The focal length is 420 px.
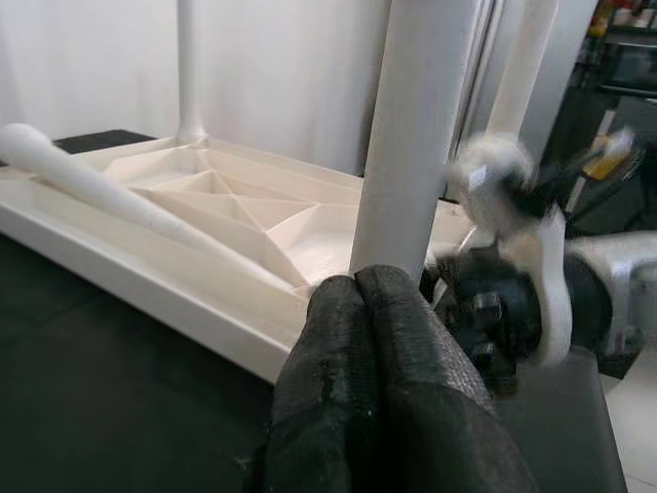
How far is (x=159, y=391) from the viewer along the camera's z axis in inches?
9.84

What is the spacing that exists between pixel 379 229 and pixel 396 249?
1.2 centimetres

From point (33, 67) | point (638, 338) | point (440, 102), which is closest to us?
point (440, 102)

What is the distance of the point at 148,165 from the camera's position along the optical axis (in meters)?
0.524

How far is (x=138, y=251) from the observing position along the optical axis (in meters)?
0.338

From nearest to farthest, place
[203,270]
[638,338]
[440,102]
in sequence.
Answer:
[440,102], [638,338], [203,270]

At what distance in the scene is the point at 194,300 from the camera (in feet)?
0.922

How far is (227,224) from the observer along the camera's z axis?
1.237 ft

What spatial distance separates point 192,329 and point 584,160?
10.03 inches

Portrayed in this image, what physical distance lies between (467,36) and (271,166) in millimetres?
419

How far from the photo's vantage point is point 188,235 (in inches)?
13.63

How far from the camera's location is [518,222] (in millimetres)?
204

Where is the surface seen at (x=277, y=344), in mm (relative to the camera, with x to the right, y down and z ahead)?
(-32, 58, 253)

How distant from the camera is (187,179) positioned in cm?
48.7

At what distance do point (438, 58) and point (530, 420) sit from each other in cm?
22.3

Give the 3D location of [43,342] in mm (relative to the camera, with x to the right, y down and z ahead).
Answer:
(-189, 62, 275)

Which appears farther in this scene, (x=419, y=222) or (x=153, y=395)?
(x=153, y=395)

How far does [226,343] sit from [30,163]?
0.294 metres

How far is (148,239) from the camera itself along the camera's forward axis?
335 mm

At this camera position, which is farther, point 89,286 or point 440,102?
point 89,286

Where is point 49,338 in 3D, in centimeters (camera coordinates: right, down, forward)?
(-18.8, 6.0, 28.0)

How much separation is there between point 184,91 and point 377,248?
52.3 cm

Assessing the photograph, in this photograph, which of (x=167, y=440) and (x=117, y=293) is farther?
(x=117, y=293)
